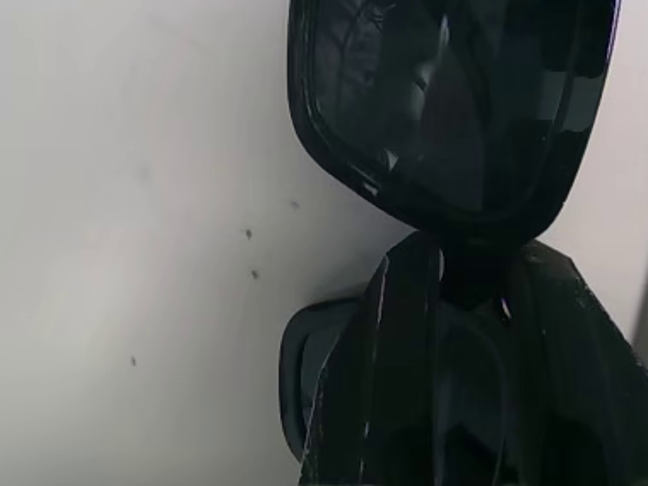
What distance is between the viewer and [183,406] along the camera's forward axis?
177 mm

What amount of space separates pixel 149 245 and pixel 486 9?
0.093 metres

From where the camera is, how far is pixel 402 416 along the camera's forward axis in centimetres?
8.1

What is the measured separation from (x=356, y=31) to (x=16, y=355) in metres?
0.111

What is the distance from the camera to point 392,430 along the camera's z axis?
7.9cm

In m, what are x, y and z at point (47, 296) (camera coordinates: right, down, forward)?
(-0.061, 0.012, 0.159)

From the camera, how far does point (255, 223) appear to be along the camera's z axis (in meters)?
0.158

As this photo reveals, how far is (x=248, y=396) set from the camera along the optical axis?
0.584 ft

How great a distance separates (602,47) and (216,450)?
140 millimetres

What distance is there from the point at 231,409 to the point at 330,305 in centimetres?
4.3

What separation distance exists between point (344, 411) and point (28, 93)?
9.7cm

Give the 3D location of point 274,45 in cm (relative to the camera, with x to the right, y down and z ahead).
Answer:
(-1.0, -4.1, 14.1)

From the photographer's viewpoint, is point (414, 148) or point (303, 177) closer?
point (414, 148)

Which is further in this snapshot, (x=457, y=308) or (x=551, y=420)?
(x=457, y=308)

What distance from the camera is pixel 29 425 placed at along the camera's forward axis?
0.173m

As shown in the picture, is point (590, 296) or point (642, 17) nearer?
point (590, 296)

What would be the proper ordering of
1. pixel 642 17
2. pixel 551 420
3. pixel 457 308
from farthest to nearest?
pixel 642 17 → pixel 457 308 → pixel 551 420

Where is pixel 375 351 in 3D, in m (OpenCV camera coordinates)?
(0.007, 0.015, 0.092)

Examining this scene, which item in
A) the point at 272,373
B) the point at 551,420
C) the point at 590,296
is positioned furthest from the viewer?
the point at 272,373

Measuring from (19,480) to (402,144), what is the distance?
13.3cm

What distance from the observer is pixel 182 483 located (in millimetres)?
187

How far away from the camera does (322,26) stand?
11.1cm

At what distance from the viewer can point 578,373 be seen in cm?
8.3
